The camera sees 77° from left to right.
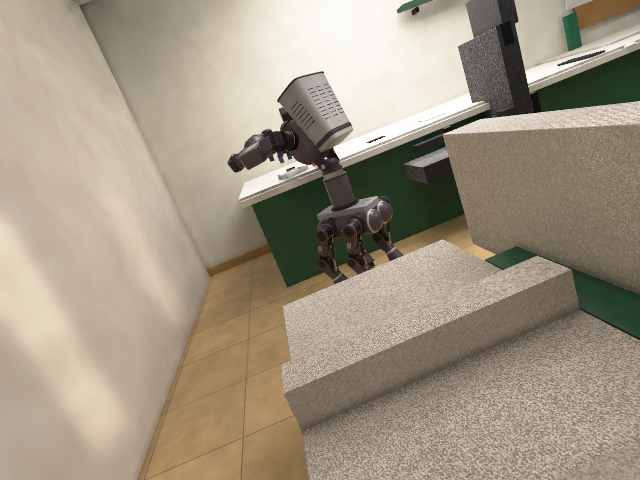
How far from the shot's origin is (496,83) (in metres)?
2.978

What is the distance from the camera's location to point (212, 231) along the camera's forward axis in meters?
4.582

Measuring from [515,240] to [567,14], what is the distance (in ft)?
15.110

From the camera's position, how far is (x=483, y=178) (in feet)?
4.975

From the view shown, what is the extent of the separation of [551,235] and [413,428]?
30.25 inches

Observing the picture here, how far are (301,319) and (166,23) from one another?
3796 millimetres

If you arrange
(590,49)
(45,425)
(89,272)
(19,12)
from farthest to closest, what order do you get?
1. (590,49)
2. (19,12)
3. (89,272)
4. (45,425)

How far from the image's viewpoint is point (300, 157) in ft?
8.355

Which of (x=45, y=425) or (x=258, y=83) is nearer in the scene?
(x=45, y=425)

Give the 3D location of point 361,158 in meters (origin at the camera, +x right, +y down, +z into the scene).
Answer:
(0.322, -0.633, 3.114)

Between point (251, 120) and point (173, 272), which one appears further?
point (251, 120)

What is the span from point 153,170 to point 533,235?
12.306ft

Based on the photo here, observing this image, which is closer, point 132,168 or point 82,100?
point 82,100

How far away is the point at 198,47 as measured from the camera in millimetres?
4129

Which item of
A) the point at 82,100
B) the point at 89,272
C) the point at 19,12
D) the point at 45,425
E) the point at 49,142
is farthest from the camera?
the point at 82,100

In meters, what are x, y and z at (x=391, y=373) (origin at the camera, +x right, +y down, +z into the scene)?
(0.178, 0.332, 0.998)

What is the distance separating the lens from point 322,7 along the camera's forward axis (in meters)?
4.217

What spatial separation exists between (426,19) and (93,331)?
4.398 meters

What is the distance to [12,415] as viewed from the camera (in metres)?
1.328

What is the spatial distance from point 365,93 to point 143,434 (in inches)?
151.79

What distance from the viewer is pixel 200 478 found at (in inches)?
66.66

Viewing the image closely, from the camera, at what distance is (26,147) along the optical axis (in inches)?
80.20

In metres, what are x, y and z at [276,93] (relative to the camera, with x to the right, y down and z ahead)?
(-0.471, -1.587, 4.344)
